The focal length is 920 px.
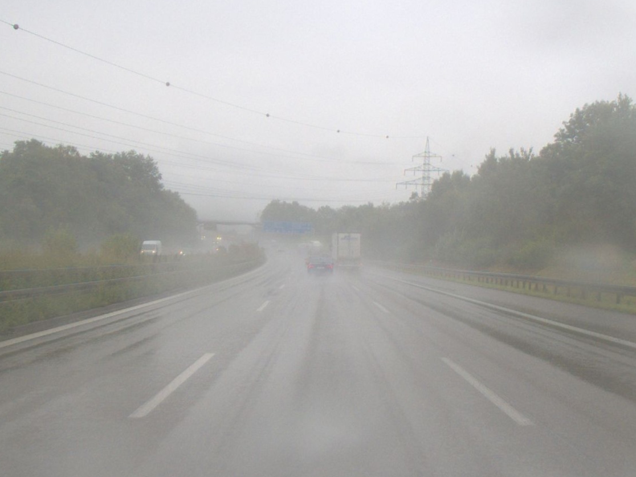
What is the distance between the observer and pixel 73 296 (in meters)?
24.2

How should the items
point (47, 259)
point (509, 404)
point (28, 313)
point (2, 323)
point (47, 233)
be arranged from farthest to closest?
point (47, 233) > point (47, 259) > point (28, 313) > point (2, 323) > point (509, 404)

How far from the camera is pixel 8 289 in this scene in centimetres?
2007

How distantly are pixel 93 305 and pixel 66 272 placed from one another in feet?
5.36

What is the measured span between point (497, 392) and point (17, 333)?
11.4 meters

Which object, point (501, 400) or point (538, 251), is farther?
point (538, 251)

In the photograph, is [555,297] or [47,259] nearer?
[47,259]

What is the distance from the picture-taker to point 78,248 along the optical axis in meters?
32.0

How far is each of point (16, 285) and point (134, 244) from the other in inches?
860

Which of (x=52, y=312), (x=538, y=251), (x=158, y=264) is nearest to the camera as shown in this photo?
(x=52, y=312)

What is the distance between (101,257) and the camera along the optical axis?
3348 cm

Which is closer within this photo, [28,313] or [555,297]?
[28,313]

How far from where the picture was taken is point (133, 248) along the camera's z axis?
1638 inches

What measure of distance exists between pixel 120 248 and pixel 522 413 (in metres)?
33.8

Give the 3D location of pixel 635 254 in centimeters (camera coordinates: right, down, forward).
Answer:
(947, 45, 2710)

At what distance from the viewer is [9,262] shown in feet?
79.5

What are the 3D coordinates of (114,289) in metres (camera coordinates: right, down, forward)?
(-6.37, 1.53, 29.06)

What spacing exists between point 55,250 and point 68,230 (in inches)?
162

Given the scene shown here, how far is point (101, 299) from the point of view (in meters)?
26.7

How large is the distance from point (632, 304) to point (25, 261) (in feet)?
60.9

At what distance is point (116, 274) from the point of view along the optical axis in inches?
1207

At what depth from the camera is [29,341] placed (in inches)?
654

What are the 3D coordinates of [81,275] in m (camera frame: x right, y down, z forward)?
(-6.67, 1.00, 26.17)
